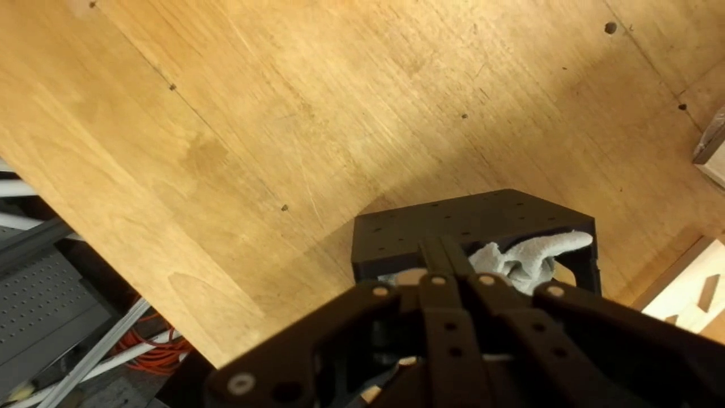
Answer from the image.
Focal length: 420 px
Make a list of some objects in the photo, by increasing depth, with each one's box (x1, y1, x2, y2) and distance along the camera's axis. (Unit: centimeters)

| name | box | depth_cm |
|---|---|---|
| gray perforated metal panel | [0, 248, 111, 395] | 96.1 |
| white metal tube | [0, 212, 84, 241] | 97.7 |
| white metal tube | [37, 298, 150, 408] | 114.9 |
| white metal tube | [6, 330, 181, 408] | 123.7 |
| orange cable | [112, 313, 193, 376] | 126.9 |

